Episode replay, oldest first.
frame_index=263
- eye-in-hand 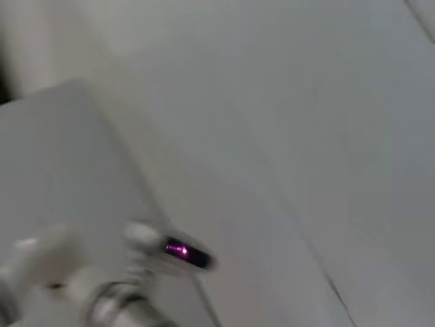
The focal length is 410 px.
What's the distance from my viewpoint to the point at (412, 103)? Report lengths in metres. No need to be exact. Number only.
0.4
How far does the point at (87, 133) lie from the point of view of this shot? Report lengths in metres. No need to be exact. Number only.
1.3
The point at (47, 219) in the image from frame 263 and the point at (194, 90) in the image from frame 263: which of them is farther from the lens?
point at (47, 219) in the image from frame 263
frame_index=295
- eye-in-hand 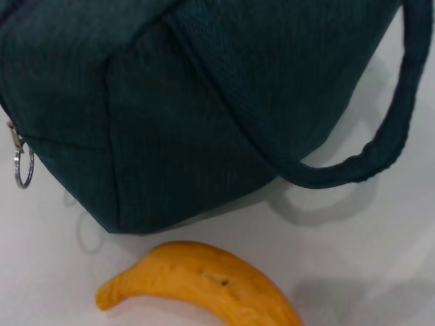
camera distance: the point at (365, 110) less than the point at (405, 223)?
No
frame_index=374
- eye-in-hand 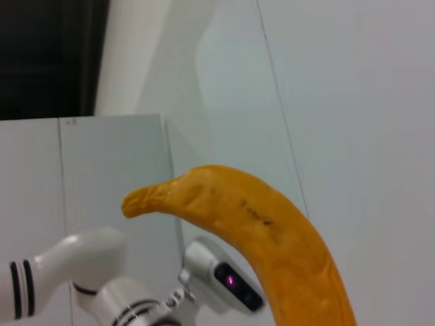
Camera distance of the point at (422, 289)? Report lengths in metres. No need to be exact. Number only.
0.5
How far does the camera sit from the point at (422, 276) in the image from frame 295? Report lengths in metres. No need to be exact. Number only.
0.2
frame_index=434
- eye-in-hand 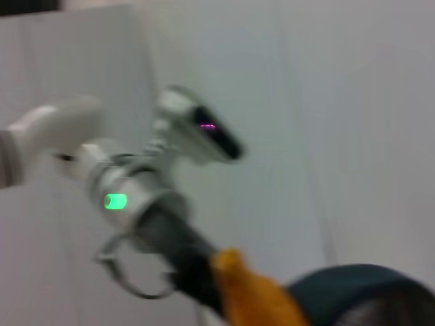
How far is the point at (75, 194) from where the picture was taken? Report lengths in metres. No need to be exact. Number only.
1.2
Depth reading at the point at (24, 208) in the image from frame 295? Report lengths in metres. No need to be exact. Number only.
0.3
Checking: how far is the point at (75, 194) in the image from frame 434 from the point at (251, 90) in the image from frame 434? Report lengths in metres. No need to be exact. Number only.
0.7
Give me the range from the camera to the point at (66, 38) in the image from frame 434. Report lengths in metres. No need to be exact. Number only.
1.2
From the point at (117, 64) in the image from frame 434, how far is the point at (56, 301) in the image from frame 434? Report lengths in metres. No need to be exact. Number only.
0.7
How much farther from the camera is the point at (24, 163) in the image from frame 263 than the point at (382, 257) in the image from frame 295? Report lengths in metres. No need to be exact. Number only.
1.0
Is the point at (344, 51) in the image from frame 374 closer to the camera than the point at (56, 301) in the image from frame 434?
Yes
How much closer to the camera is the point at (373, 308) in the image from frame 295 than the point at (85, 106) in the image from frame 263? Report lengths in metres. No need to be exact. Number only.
1.1
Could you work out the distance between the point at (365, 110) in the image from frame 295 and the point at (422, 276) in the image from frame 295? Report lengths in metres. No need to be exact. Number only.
0.1
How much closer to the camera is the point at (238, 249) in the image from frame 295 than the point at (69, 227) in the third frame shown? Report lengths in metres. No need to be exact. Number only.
1.0
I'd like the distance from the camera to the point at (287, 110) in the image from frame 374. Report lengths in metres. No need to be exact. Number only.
0.7
